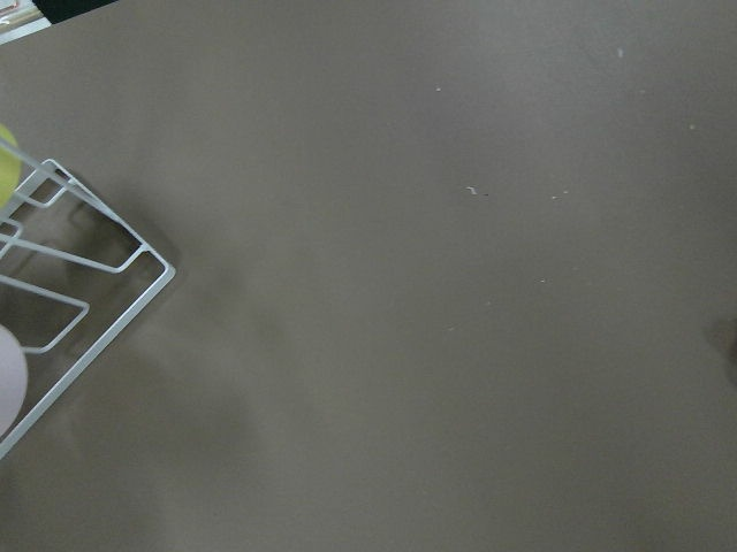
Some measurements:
1. So how far away from us is the point at (x=242, y=274) in this picture?
389 mm.
2. Checking: how far is the point at (x=260, y=18) from my camera right now?
435 mm.
3. Is the point at (x=200, y=190) out past 200 mm from the camera? Reply YES or NO.
YES.
4. Camera-to-point at (x=342, y=58) range?
426 mm.
5. Find the distance between the point at (x=81, y=271) and the camera.
390 mm.
6. Give me the direct distance from the point at (x=242, y=274) to the point at (x=356, y=255).
84 mm.
